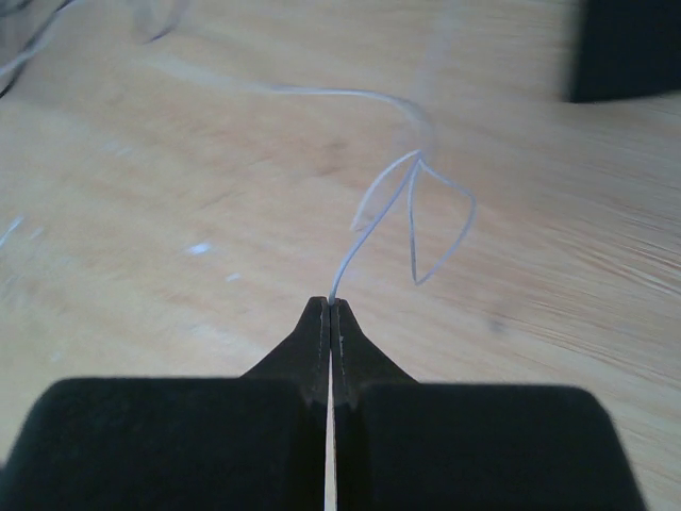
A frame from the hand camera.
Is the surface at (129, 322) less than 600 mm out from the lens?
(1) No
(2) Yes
2
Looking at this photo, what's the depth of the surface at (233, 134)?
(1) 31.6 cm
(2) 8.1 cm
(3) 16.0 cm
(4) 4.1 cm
1
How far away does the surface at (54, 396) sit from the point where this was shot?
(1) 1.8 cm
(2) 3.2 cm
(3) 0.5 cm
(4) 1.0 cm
2
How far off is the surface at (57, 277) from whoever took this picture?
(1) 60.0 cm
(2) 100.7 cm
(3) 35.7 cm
3
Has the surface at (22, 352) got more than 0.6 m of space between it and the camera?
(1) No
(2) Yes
1
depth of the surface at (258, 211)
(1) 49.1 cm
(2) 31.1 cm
2
